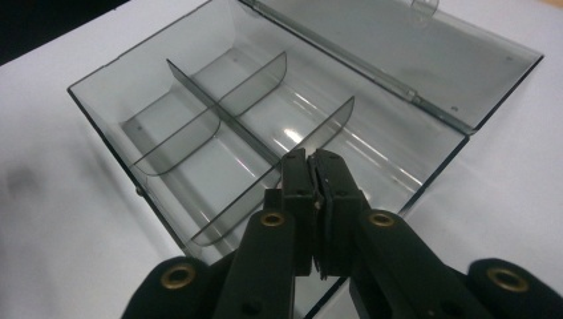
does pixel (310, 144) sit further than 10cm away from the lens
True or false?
true
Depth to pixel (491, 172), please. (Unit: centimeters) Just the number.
16.3
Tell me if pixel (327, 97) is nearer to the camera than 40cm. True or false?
true
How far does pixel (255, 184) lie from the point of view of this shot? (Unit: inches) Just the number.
5.9
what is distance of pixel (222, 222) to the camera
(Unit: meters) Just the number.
0.148
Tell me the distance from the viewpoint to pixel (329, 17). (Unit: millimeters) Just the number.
242
